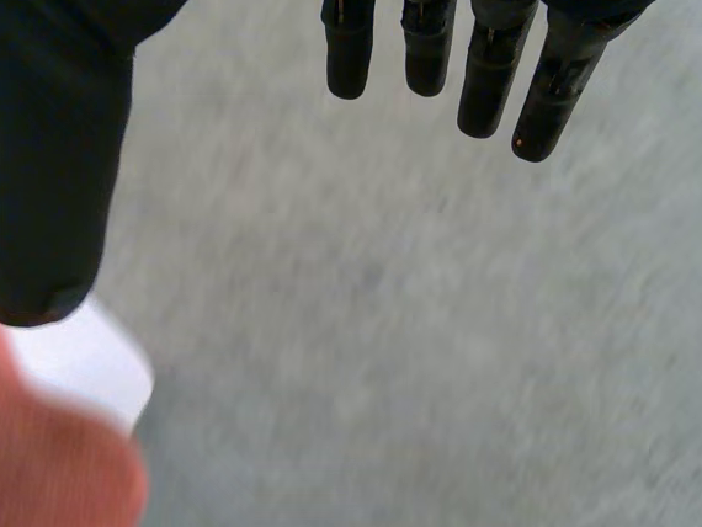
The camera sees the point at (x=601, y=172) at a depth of 0.57 m.
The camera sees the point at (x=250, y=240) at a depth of 0.55 m.
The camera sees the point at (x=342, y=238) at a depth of 0.56 m.
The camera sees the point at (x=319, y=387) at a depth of 0.60 m.
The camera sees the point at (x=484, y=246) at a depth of 0.57 m.
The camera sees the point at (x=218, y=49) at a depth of 0.49 m.
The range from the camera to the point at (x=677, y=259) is 0.60 m.
